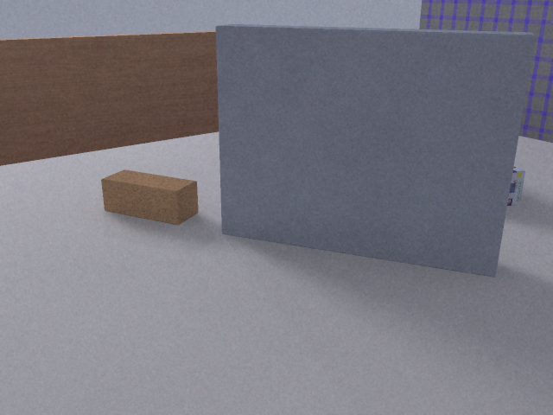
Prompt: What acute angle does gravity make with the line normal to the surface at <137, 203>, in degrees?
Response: Roughly 90°.

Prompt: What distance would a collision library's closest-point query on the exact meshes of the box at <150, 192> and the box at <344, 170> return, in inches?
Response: Roughly 1.5 inches.

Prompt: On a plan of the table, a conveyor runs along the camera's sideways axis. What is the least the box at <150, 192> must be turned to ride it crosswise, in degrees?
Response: Roughly 66°.

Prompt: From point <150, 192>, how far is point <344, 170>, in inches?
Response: Roughly 6.2 inches.

